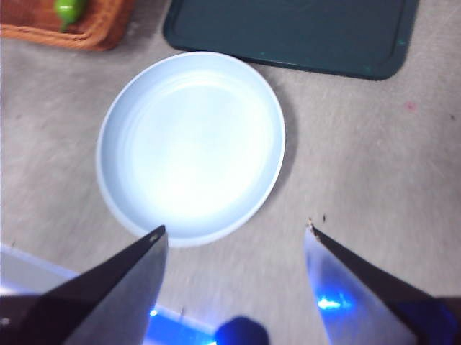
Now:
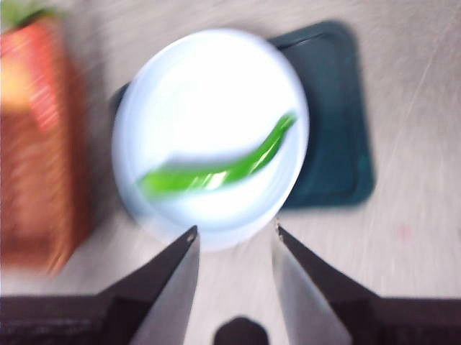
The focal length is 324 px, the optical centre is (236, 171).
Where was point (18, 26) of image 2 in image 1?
out of view
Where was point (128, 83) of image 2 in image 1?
out of view
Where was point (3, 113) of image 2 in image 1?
out of view
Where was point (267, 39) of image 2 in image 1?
out of view
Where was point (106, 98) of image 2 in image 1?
out of view
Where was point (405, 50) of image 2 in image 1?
out of view
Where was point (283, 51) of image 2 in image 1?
out of view
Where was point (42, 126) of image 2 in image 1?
out of view
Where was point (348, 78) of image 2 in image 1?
out of view
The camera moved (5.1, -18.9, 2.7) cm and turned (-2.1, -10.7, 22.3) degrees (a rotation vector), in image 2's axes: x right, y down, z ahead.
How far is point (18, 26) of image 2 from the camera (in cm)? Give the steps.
In image 1: out of view, so can't triangulate
Estimated depth ≈ 34.1 cm
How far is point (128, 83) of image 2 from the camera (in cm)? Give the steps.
In image 1: out of view, so can't triangulate
Estimated depth ≈ 37.8 cm
